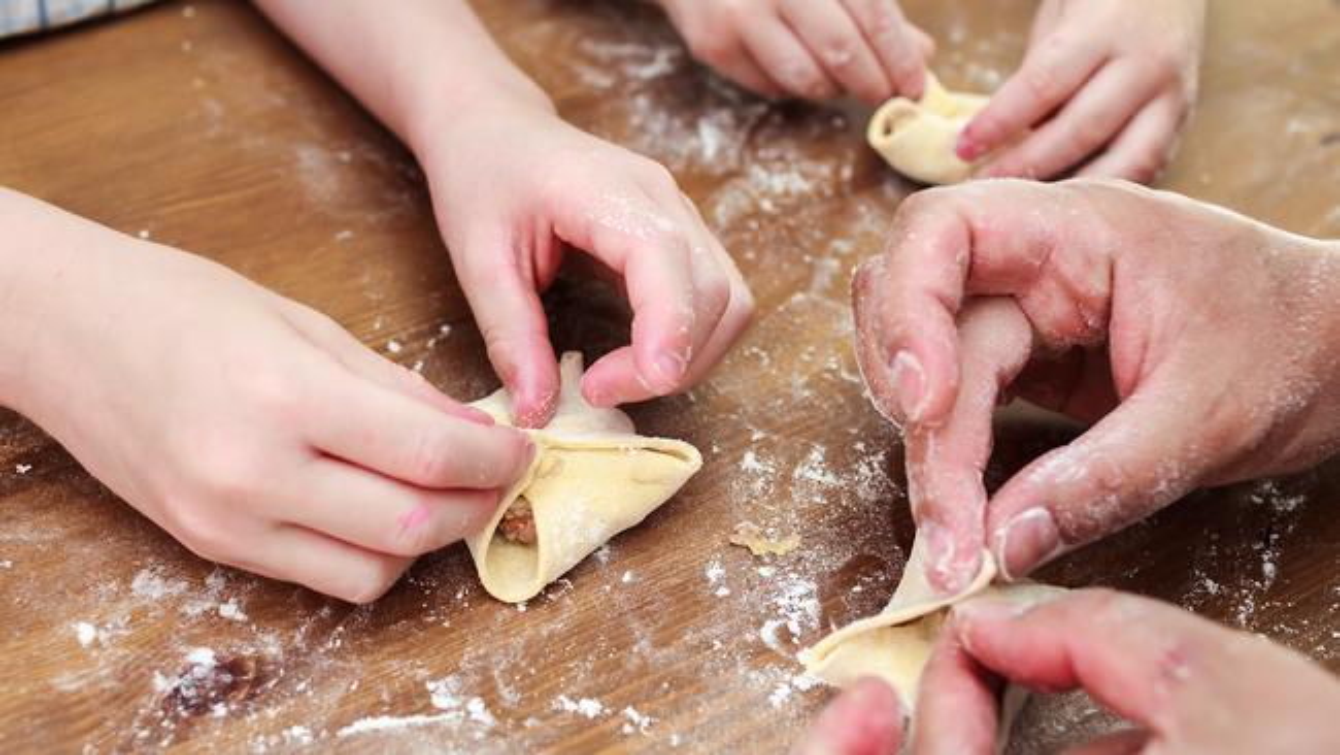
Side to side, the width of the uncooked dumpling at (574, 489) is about 2 in.
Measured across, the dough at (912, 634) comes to 3 in.
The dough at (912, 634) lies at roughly 20 in from the camera.
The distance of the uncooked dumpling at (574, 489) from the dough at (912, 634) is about 4 in.
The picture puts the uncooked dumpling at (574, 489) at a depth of 22 in.
